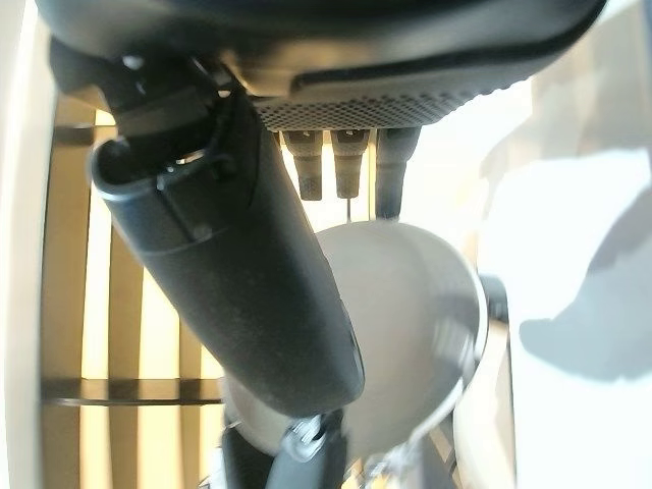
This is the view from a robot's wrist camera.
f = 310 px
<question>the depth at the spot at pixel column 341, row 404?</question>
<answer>roughly 9.0 cm</answer>
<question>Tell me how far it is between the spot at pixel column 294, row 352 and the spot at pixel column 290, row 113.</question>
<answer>roughly 5.5 cm</answer>
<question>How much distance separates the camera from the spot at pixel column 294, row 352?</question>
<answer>roughly 7.0 cm</answer>
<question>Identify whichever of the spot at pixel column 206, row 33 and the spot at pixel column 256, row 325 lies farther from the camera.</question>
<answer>the spot at pixel column 256, row 325</answer>
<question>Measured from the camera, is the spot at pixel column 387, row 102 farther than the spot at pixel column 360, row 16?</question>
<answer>yep</answer>
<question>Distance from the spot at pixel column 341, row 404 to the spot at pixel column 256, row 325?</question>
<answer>roughly 4.5 cm</answer>
